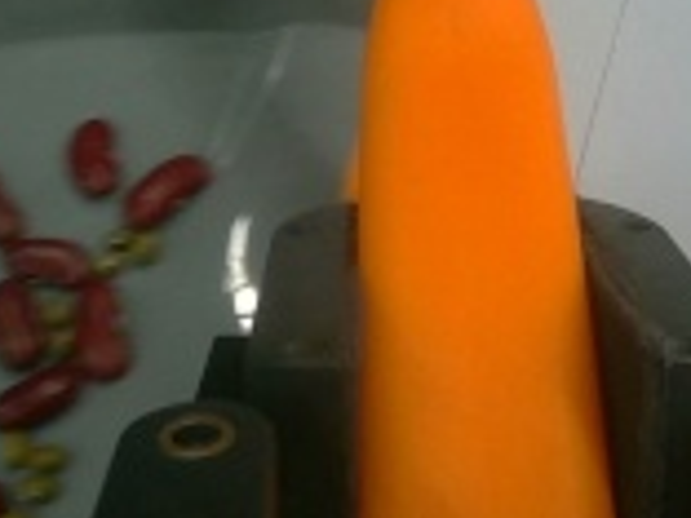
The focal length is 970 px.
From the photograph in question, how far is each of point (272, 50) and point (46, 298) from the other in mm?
65

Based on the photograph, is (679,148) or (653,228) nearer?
(653,228)

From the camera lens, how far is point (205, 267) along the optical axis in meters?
0.168

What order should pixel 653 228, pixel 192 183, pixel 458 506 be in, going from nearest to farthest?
pixel 458 506 < pixel 653 228 < pixel 192 183

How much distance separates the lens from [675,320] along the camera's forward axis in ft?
0.259

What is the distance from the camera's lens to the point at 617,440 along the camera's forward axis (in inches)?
3.20

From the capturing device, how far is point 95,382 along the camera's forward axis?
0.520 ft

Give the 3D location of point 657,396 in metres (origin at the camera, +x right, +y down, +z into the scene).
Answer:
(0.024, 0.011, 0.075)

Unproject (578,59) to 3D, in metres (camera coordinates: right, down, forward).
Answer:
(0.046, -0.039, 0.187)

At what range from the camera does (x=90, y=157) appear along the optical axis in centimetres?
17.6

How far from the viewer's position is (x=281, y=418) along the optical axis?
0.077m

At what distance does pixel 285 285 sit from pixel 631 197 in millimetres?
101

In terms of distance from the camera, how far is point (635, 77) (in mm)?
184

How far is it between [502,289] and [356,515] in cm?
2.4

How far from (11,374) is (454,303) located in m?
0.098

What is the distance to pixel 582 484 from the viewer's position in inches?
3.15

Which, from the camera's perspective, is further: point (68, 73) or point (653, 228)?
point (68, 73)

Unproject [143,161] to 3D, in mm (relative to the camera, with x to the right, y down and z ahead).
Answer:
(-37, -18, 178)

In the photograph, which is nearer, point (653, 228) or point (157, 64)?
point (653, 228)

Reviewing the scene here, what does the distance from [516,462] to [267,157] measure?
0.108m

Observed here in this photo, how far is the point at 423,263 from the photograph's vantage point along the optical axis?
0.090m

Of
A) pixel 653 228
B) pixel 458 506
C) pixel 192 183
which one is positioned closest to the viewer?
pixel 458 506
